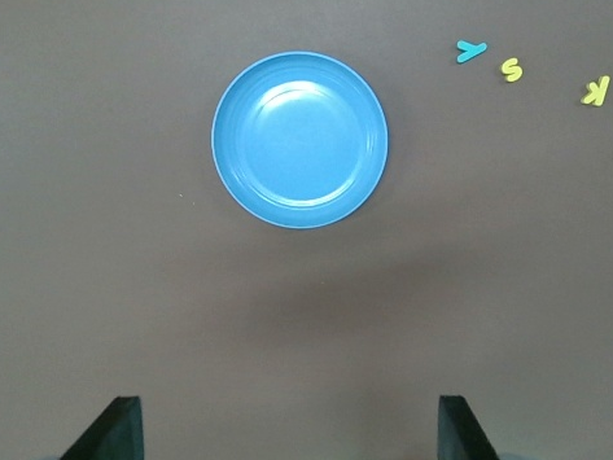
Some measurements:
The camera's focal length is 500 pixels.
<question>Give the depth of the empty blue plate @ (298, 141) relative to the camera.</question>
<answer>57.8 cm</answer>
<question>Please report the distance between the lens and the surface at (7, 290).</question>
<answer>64.9 cm</answer>
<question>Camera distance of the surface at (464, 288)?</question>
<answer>62.1 cm</answer>
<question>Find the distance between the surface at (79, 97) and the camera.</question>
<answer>58.3 cm</answer>
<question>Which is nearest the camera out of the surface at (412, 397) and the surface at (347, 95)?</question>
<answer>the surface at (347, 95)</answer>
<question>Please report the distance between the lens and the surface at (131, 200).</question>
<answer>61.1 cm</answer>
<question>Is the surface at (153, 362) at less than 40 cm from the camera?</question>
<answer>no</answer>
